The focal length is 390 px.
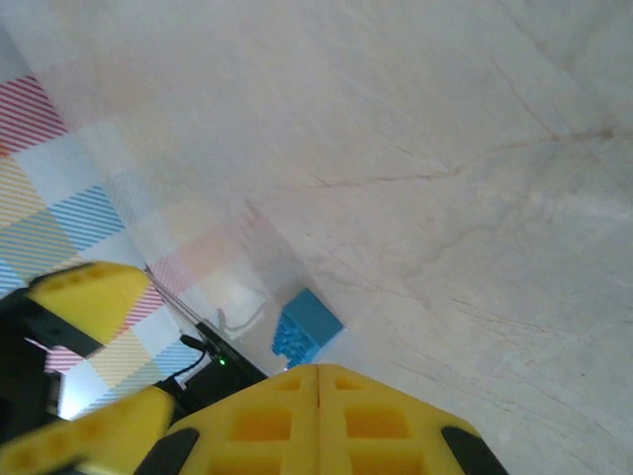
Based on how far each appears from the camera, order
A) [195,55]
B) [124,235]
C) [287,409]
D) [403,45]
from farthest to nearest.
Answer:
[124,235], [195,55], [403,45], [287,409]

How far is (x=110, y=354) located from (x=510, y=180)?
30.67 inches

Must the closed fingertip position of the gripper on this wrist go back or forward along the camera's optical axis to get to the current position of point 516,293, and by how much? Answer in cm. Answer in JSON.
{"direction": "forward", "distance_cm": 2.3}

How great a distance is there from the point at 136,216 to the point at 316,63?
42.6 cm

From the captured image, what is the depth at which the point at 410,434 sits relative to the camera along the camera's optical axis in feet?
0.209

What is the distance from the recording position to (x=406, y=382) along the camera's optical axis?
197 mm

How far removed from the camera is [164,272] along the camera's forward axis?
1.842 feet

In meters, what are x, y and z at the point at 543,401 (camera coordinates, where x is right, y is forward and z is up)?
(0.079, 0.132, -0.056)

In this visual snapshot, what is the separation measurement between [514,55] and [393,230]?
71mm

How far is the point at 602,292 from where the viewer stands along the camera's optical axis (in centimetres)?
9.6

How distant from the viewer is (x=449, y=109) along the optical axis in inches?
3.96

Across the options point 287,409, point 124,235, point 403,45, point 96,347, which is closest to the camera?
point 287,409

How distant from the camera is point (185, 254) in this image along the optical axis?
406 mm

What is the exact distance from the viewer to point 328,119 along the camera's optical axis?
13.6cm

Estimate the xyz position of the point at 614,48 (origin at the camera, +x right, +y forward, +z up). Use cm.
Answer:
(5.5, 7.0, 3.5)

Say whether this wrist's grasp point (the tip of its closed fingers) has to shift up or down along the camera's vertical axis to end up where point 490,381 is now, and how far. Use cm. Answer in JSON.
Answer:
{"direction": "down", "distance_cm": 1.9}

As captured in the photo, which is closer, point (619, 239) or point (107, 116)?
point (619, 239)

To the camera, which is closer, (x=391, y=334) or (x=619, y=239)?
(x=619, y=239)

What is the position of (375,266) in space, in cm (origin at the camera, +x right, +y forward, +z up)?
(2.7, 16.4, -1.2)

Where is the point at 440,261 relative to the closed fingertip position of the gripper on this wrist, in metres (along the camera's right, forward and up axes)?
(0.043, 0.040, 0.027)

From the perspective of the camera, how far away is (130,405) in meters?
0.167

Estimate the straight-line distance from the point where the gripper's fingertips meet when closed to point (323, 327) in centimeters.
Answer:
12.3

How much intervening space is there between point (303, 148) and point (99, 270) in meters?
0.169

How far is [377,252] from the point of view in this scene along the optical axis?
0.157 meters

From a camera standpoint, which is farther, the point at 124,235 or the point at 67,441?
the point at 124,235

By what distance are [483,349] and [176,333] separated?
0.751 m

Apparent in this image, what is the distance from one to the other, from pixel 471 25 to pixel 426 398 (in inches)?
6.54
